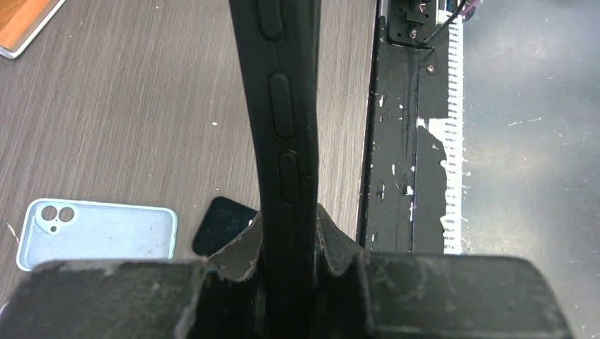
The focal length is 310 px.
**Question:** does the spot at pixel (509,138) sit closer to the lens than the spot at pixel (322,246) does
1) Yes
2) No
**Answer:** 2

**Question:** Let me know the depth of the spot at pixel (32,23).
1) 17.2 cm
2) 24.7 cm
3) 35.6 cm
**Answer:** 3

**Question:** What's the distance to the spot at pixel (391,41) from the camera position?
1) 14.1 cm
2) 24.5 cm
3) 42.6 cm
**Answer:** 3

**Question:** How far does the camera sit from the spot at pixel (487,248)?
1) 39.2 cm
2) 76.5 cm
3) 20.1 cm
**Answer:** 1

